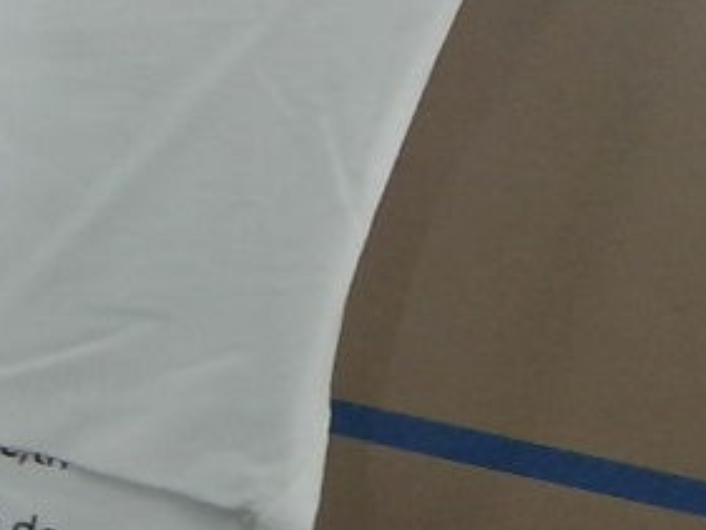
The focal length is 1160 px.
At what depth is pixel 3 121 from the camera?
33.7cm

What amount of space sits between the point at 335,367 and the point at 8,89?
12.3 cm

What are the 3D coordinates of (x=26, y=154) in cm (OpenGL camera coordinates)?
(-9.2, 3.2, -33.6)

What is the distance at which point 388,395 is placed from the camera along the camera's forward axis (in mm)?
329

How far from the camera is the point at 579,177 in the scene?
1.079ft

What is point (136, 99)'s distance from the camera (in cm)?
33.5

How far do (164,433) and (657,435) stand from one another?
136 mm

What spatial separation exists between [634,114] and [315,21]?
0.096 metres

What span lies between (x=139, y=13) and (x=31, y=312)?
90 mm

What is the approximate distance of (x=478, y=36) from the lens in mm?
330

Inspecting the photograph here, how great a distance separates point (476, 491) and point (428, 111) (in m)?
0.107

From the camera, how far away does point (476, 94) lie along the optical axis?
0.330 m

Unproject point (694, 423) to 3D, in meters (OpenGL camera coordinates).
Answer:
(0.096, -0.044, -0.327)

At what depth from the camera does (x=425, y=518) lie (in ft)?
1.077

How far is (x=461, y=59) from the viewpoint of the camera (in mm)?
330

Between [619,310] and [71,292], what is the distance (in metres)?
0.154

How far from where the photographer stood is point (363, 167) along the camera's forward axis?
1.084 ft

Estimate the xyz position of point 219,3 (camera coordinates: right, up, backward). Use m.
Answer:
(-0.039, 0.076, -0.334)
